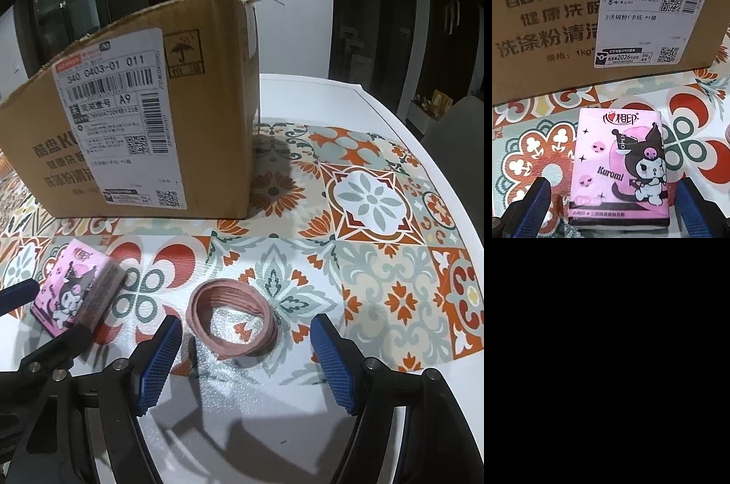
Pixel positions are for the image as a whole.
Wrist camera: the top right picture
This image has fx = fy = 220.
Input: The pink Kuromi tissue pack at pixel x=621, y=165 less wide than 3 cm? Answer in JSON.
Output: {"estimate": false}
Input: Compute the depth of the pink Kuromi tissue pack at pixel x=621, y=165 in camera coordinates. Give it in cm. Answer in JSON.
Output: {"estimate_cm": 10.9}
